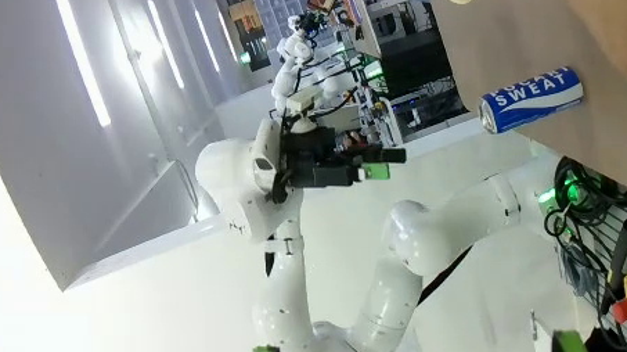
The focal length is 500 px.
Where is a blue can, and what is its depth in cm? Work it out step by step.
Pixel: (547, 93)
Edge pixels: (523, 81), (537, 117)
Size in the image = √((537 - 523)² + (117 - 81)²) = 39 px
True size ≈ 4.9 cm
Depth = focal length · true size / size in the image = 500 · 4.9 / 39 = 62.8 cm
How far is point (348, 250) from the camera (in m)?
2.052
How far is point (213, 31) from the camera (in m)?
6.327
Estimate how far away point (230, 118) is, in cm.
560.7
